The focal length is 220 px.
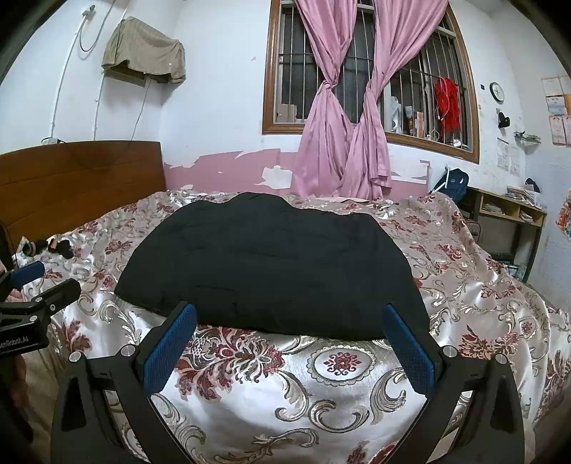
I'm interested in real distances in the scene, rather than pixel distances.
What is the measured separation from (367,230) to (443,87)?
1.733 meters

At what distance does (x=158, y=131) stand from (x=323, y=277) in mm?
1862

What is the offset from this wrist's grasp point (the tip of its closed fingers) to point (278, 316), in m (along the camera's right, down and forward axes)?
(-0.014, 0.060, 0.145)

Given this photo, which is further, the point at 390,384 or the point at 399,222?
the point at 399,222

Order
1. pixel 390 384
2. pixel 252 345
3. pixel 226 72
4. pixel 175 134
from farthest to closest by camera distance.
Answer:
pixel 175 134
pixel 226 72
pixel 252 345
pixel 390 384

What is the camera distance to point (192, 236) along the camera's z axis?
1.196ft

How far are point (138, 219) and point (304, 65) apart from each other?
1539 mm

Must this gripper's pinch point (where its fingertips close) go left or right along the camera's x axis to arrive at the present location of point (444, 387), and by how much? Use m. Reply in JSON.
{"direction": "right", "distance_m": 0.049}

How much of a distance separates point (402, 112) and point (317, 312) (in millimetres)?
1680

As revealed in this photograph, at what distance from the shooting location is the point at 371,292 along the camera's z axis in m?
0.279

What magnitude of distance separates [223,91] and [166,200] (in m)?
0.922

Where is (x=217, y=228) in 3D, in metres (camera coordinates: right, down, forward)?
(-0.124, -0.022, 0.375)

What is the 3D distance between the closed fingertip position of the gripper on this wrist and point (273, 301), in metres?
0.154

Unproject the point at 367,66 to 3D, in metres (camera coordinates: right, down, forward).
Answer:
(0.591, -1.296, 1.162)

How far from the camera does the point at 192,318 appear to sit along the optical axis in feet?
0.335

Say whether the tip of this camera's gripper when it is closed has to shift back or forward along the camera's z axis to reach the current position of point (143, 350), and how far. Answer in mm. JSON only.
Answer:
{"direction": "back", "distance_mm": 66}

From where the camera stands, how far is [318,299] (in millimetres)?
275

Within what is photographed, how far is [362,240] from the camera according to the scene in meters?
0.378

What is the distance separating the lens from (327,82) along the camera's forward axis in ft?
4.090

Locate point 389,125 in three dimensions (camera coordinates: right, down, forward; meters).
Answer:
(0.727, -0.831, 1.295)

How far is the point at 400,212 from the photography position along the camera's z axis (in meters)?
1.182

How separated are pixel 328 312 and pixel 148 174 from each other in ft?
5.384

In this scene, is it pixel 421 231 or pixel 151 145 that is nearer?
pixel 421 231

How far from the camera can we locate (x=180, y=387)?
21.3cm

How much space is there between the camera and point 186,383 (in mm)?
219

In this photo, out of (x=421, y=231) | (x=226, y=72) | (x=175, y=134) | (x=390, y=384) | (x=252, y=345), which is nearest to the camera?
(x=390, y=384)
